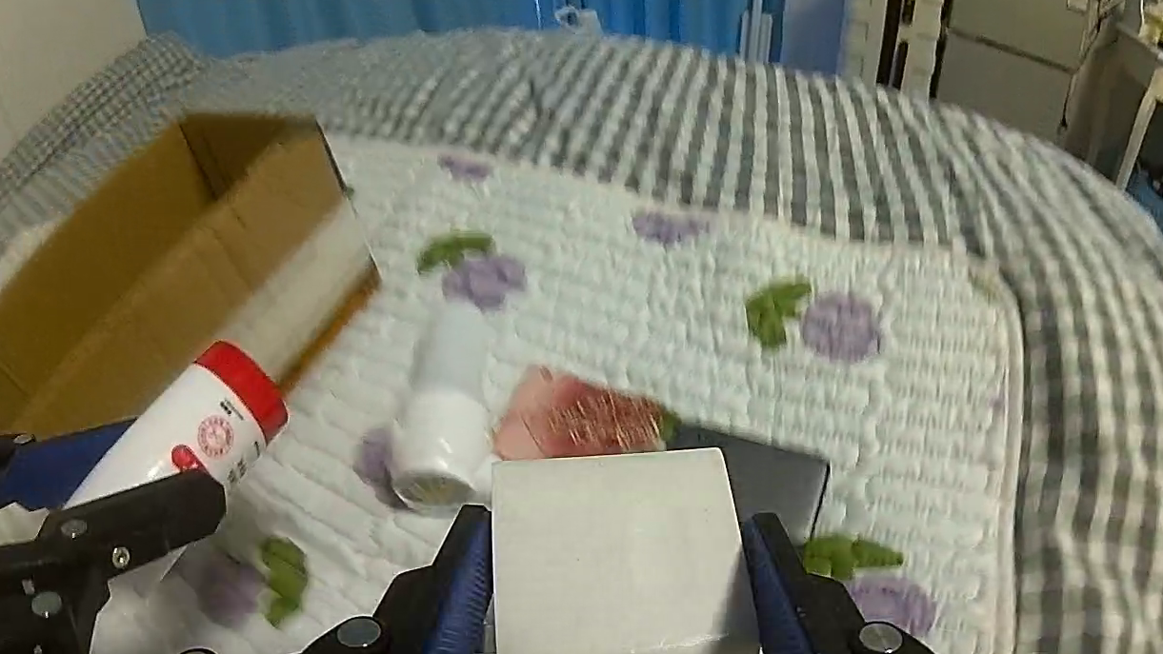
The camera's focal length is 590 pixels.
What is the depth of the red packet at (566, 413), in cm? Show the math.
Real size ≈ 7.4 cm
Edges: (506, 413), (666, 413)
Size in pixels = 666 - 506 = 160 px
Distance from the camera = focal length · real size / size in pixels = 590 · 7.4 / 160 = 27.3 cm
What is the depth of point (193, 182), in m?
0.319
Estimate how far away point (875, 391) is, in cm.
26.1
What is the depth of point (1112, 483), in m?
0.181
